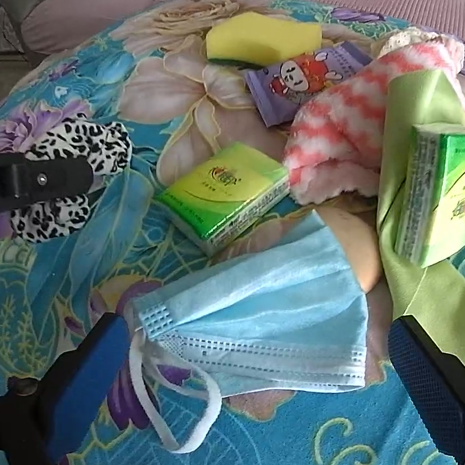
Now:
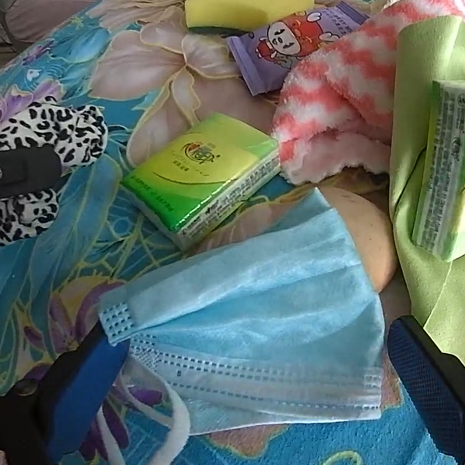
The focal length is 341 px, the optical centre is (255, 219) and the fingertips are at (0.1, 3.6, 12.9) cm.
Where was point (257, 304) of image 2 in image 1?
[275, 300]
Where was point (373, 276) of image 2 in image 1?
[361, 278]
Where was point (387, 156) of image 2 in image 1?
[377, 182]
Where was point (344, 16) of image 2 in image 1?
[347, 55]
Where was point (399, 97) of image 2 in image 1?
[387, 135]
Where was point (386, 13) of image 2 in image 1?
[381, 62]
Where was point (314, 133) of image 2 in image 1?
[318, 162]
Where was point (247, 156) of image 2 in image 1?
[263, 180]
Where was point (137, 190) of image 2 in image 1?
[172, 205]
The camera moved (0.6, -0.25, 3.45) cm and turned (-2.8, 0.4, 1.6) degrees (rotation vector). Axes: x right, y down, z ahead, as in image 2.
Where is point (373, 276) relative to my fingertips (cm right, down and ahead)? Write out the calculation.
In image 1: (361, 278)
Lens distortion: small
Corrected for the turn = (361, 278) rotated by (2.8, -0.4, -1.6) degrees = (359, 258)
Disparity in y = 258 - 276 = -18 px
Pixels from centre = 258 - 219 = 39 px
Depth = (focal length · move down - pixels from centre · move ahead) / disparity = (341 · (-0.25) - 39 · 3.45) / (-18) = (-85.25 - 134.55) / (-18) = -219.8 / (-18) = 12.2 cm
Right of the camera ≈ 4.5 cm
Down from the camera ≈ 2.1 cm
Offset = (right, down, depth) - fingertips = (4.5, 2.1, 12.2) - (0.1, 3.6, 12.9) = (4.4, -1.5, -0.7) cm
Between the fingers? maybe
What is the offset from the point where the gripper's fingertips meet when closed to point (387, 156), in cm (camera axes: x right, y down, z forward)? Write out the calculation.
In image 1: (377, 182)
Lens distortion: too large to triangulate
Depth ≈ 14.7 cm
Right of the camera ≈ 6.1 cm
Down from the camera ≈ -2.9 cm
Offset = (right, down, depth) - fingertips = (6.1, -2.9, 14.7) - (0.1, 3.6, 12.9) = (6.0, -6.5, 1.8) cm
Between the fingers? no
